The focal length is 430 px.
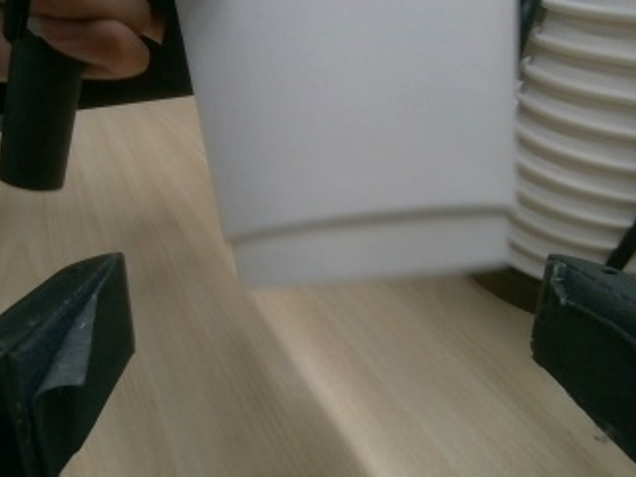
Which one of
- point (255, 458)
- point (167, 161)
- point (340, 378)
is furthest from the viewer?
point (167, 161)

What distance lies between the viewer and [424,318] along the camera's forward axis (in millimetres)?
200

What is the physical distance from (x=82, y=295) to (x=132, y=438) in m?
0.095

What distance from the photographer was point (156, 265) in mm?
221

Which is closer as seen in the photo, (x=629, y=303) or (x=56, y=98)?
(x=629, y=303)

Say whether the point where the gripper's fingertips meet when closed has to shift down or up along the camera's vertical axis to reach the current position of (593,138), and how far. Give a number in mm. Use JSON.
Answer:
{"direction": "up", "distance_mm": 47}

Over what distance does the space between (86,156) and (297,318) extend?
9.40 inches

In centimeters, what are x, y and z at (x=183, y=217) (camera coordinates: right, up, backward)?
(-8.3, 1.3, -26.0)

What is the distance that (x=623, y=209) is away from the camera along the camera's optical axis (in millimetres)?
174

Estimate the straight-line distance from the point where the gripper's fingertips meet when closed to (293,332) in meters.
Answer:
0.083

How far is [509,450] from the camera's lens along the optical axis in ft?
0.490

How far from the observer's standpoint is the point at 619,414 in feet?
0.243

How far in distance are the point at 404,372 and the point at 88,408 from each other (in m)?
0.130

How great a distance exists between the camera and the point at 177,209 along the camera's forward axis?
10.58 inches

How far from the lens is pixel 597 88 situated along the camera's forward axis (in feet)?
0.533

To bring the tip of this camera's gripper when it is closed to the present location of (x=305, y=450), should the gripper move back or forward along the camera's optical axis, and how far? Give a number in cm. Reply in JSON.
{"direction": "forward", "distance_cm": 3.2}

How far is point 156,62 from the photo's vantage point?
168 mm

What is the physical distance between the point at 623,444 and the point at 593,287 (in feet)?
0.085

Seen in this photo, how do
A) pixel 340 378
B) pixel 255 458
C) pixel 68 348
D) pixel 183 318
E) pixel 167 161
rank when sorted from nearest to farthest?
1. pixel 68 348
2. pixel 255 458
3. pixel 340 378
4. pixel 183 318
5. pixel 167 161

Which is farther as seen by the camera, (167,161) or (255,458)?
(167,161)

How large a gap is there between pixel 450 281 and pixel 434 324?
0.034 m

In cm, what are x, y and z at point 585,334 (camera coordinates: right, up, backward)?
(4.8, -1.7, -8.0)

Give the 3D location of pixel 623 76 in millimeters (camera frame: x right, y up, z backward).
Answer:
(107, 57, -158)

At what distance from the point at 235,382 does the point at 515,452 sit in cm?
10.1

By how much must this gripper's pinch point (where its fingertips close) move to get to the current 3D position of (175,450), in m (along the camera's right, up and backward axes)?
(-0.049, -0.062, -0.028)

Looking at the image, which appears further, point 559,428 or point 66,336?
point 559,428

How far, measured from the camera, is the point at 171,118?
404 mm
